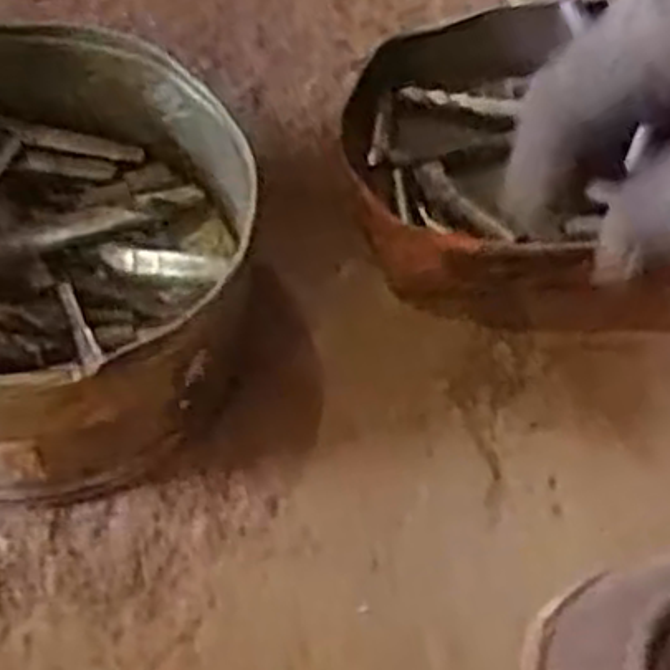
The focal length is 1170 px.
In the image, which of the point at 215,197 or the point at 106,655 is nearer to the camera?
the point at 106,655

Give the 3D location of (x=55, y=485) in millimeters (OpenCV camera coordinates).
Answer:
(-109, 58, 457)

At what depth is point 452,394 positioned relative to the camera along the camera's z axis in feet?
1.675

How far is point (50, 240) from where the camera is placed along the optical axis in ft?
1.601

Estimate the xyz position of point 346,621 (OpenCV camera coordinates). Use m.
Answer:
(0.004, 0.108, 0.452)

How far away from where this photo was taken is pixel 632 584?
0.420 m

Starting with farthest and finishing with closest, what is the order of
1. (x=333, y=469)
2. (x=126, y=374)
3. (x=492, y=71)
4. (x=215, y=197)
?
(x=492, y=71)
(x=215, y=197)
(x=333, y=469)
(x=126, y=374)

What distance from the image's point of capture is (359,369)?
51.0cm

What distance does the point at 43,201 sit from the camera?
0.504 meters

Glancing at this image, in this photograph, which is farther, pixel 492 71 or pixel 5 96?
pixel 492 71

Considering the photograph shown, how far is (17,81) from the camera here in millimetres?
504

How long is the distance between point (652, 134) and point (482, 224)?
0.143 meters

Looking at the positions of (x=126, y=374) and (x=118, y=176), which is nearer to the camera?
(x=126, y=374)

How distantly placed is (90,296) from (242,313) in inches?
3.53

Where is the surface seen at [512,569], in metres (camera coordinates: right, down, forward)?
(0.069, 0.091, 0.466)

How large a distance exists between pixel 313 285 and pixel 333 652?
165 mm

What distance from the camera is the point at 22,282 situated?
0.493 meters

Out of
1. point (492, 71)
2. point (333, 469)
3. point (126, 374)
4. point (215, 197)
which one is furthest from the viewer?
point (492, 71)

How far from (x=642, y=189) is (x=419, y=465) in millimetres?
155

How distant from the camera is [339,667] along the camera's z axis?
44.3 cm

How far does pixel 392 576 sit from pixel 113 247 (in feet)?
0.581

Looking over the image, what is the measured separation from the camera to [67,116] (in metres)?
0.522

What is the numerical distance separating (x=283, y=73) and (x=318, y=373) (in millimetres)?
195
